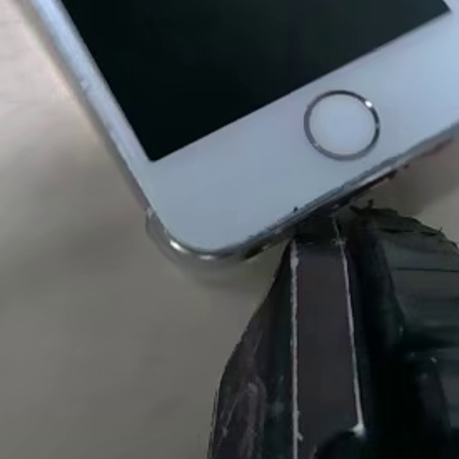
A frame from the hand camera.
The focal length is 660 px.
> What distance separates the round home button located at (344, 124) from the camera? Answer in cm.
about 9.3 cm
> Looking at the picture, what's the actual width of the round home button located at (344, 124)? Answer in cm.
about 1.1 cm
